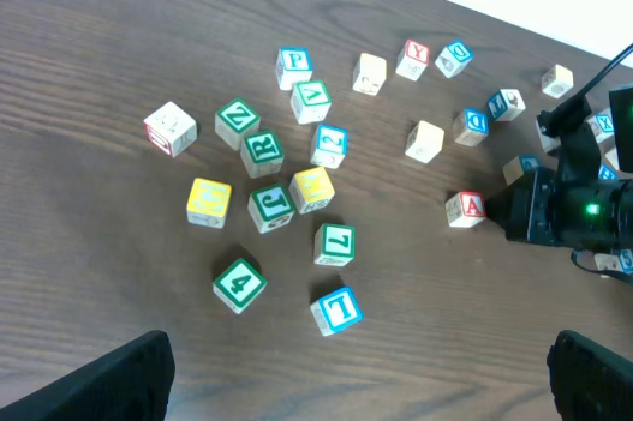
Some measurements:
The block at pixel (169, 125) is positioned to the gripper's left.
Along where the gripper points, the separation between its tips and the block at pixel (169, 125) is 26.3 cm.
